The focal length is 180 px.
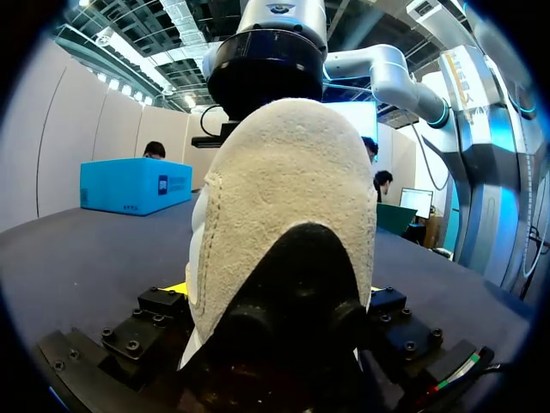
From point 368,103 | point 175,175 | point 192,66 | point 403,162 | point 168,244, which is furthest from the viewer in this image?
point 192,66

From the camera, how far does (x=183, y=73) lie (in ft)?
12.294

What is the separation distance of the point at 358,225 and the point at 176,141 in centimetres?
299.1

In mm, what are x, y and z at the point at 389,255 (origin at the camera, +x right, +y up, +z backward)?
(198, -77, -258)

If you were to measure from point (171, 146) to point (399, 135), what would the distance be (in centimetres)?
340.8

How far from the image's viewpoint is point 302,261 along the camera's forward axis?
2.00 inches

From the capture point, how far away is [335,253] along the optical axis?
0.052 metres

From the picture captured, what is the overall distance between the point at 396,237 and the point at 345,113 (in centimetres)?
173.6

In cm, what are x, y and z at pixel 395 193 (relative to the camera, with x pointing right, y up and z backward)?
(164.5, 23.3, -204.0)

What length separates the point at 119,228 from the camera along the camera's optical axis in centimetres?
25.1

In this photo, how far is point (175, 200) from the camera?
1.801 ft

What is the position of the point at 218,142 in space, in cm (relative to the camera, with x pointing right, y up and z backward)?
(-4.7, 5.9, -14.4)

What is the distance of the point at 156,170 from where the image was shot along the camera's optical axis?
0.401m

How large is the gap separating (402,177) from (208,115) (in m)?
3.054

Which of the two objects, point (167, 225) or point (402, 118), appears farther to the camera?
point (402, 118)

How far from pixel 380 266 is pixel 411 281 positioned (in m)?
0.057

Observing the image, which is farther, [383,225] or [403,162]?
[403,162]

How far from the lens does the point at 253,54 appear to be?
0.067 meters

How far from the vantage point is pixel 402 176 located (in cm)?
210.1

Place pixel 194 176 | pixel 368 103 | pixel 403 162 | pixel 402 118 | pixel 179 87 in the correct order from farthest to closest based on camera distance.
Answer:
pixel 179 87
pixel 402 118
pixel 194 176
pixel 403 162
pixel 368 103

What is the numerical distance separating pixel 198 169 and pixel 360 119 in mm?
2299

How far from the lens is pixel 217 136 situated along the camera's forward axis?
14.3 cm
